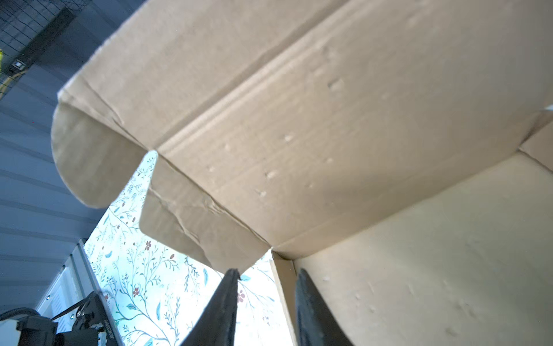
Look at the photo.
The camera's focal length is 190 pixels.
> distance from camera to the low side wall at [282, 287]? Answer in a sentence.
Measured from the camera, the low side wall at [282, 287] is 20.4 centimeters away.
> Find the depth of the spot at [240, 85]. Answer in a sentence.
Relative to the camera, the spot at [240, 85] sits at a depth of 8.9 centimeters.
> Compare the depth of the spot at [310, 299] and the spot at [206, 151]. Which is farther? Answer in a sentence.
Between the spot at [310, 299] and the spot at [206, 151], the one lying at greater depth is the spot at [206, 151].
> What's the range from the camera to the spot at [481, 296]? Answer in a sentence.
The distance between the camera and the spot at [481, 296] comes out to 17.3 centimeters.
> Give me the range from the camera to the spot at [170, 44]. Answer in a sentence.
The spot at [170, 44] sits 7.8 centimeters from the camera.
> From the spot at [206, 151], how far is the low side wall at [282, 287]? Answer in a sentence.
The direct distance between the spot at [206, 151] and the low side wall at [282, 287] works out to 16.4 centimeters.
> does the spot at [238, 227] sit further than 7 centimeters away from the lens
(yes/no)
yes
